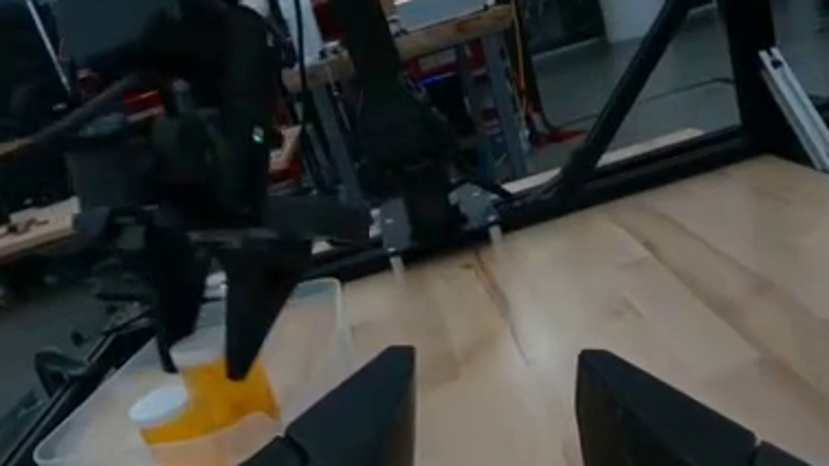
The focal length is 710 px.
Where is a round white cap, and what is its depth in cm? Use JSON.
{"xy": [163, 403], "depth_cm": 43.6}
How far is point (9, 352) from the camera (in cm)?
335.2
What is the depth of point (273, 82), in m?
0.42
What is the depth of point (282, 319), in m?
0.70
